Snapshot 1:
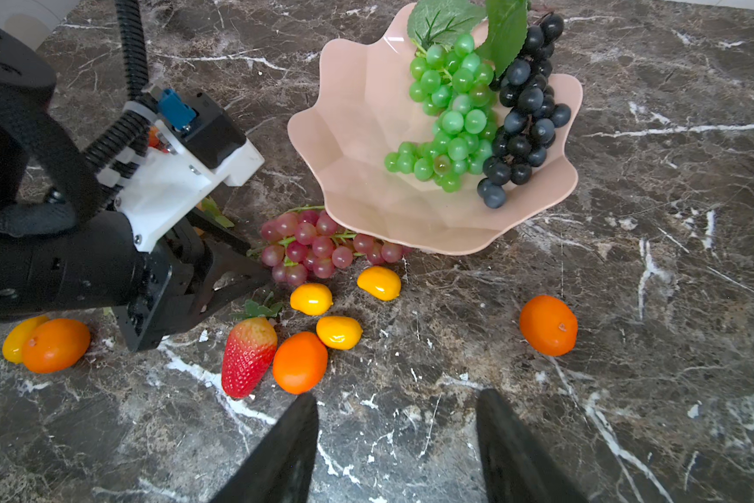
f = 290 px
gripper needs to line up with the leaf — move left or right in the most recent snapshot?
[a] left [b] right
[b]
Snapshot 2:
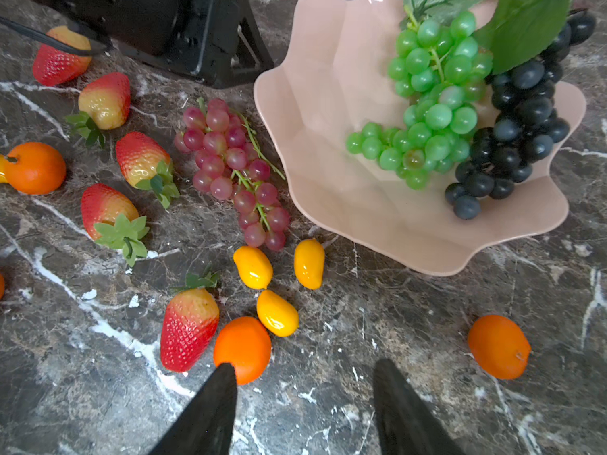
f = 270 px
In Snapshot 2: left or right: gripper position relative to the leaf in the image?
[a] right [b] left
[b]
